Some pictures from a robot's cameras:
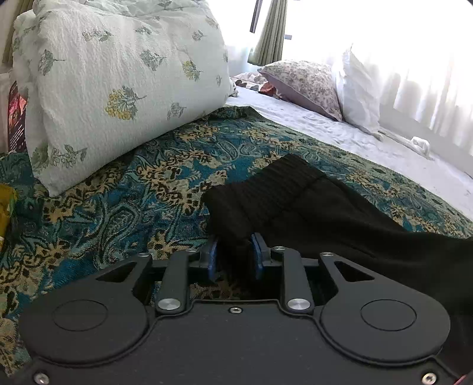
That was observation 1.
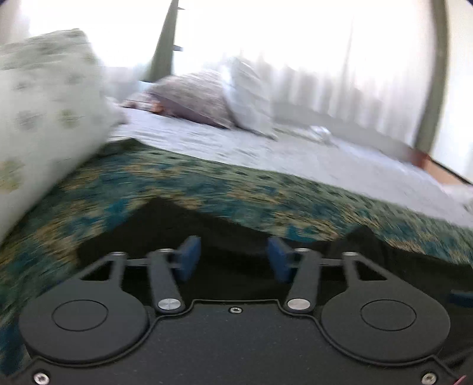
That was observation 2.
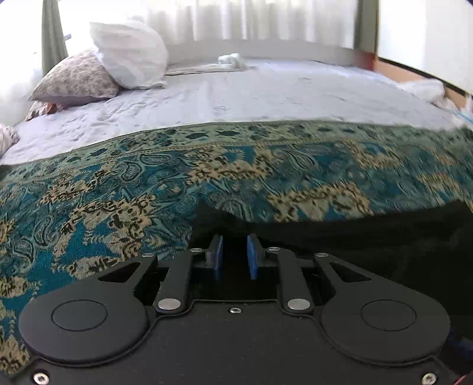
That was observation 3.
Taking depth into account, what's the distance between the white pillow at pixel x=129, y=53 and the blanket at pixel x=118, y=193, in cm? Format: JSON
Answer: {"result_cm": 66.2}
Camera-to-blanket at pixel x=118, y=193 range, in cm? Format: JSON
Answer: {"result_cm": 23.1}
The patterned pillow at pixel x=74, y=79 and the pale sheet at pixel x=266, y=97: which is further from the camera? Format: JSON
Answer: {"result": "patterned pillow"}
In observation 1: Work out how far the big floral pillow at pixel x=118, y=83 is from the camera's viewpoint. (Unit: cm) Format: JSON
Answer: {"result_cm": 20.5}
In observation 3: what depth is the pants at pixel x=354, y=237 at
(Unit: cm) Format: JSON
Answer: {"result_cm": 15.5}
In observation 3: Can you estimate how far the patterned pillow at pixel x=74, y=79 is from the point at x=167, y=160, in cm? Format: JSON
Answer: {"result_cm": 71.5}
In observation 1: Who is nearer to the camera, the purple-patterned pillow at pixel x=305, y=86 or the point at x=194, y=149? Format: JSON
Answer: {"result": "point at x=194, y=149"}
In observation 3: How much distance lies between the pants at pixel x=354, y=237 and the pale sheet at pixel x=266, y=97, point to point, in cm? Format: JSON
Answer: {"result_cm": 44.3}
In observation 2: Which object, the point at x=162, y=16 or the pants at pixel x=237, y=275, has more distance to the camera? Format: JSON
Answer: {"result": "point at x=162, y=16"}
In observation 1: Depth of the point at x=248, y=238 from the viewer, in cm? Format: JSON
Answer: {"result_cm": 14.8}
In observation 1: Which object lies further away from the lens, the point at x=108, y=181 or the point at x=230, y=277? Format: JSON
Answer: {"result": "point at x=108, y=181"}
